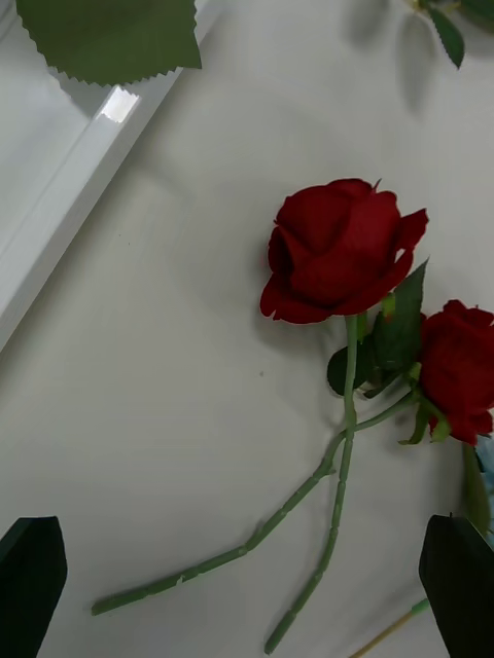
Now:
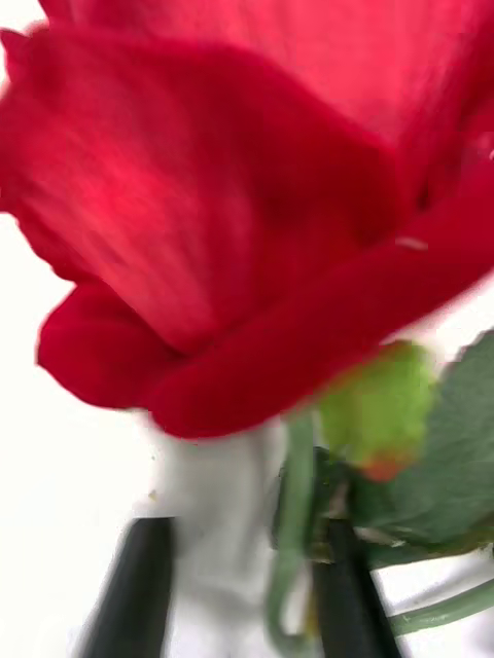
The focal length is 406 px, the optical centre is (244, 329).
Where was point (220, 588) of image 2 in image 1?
[285, 418]
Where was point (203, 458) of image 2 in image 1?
[282, 358]
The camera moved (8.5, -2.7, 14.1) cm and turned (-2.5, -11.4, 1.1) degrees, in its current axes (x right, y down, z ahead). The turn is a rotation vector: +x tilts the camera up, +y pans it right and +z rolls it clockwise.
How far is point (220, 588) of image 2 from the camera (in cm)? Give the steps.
Match in image 1: (285, 418)
Lens distortion: small
Without the rotation = (285, 418) rotated by (2.5, 11.4, -1.1) degrees = (370, 401)
Parallax in y = 401 - 588 = -187 px
Pixels from centre = 401 - 329 = 72 px
Depth = (focal length × move down - pixels from centre × move ahead) / parallax = (406 × (-2.7) - 72 × 14.1) / (-187) = (-1096.2 - 1015.2) / (-187) = -2111.4 / (-187) = 11.3 cm
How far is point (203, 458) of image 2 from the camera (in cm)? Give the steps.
Match in image 1: (282, 358)
Lens distortion: small
Without the rotation = (282, 358) rotated by (2.5, 11.4, -1.1) degrees = (366, 339)
Parallax in x = 366 - 203 = 163 px
Pixels from centre = 366 - 244 = 122 px
Depth = (focal length × move right - pixels from centre × move ahead) / parallax = (406 × 8.5 - 122 × 14.1) / 163 = (3451 - 1720.2) / 163 = 1730.8 / 163 = 10.6 cm
